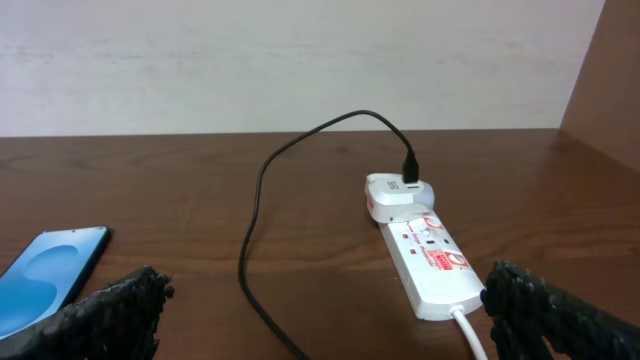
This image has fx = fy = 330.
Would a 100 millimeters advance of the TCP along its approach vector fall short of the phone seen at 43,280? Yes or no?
yes
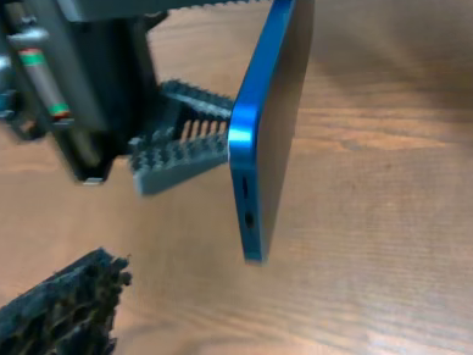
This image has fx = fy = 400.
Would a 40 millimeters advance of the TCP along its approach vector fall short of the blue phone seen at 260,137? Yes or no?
no
